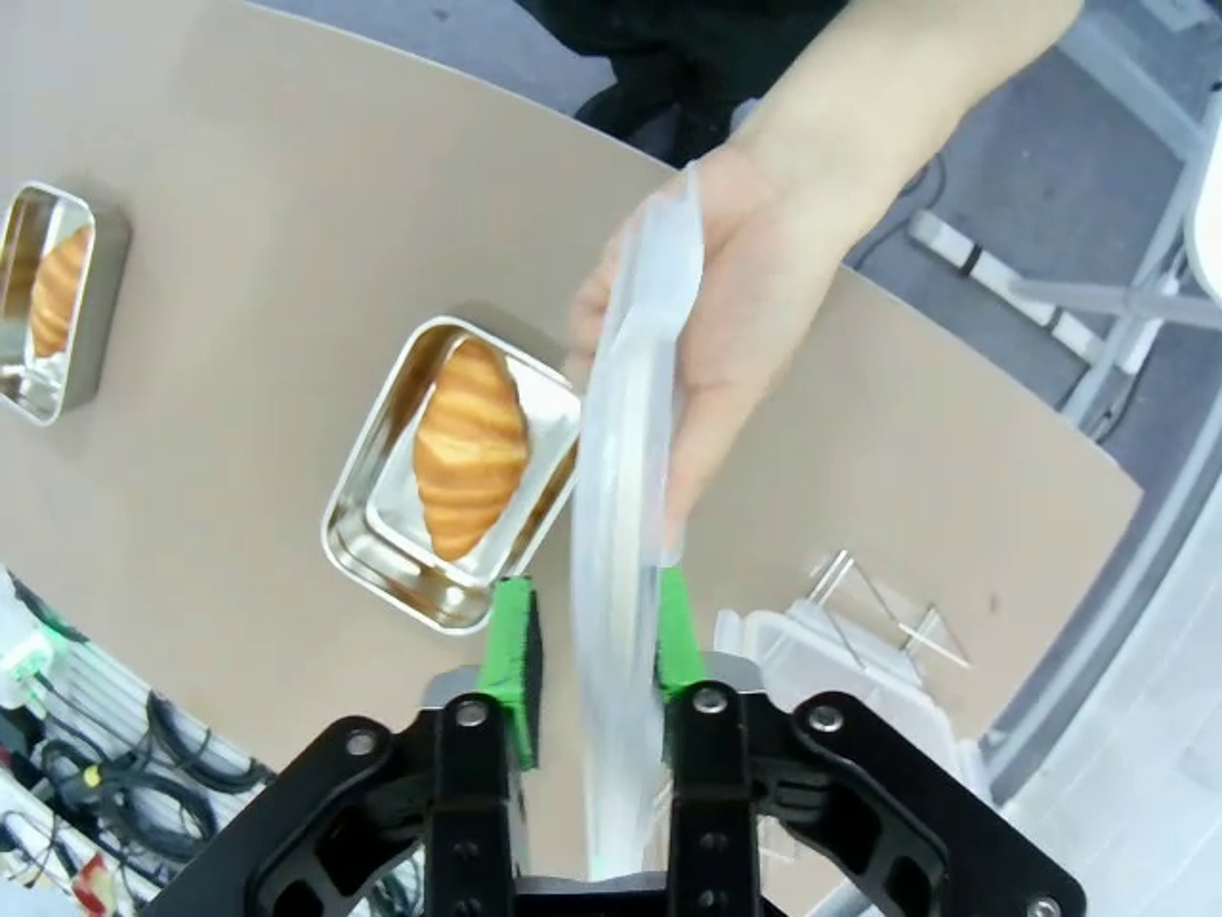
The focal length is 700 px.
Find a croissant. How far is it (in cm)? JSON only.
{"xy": [472, 447], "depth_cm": 41.3}
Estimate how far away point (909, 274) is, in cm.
124.9
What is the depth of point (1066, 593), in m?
0.453
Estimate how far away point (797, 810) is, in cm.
10.0
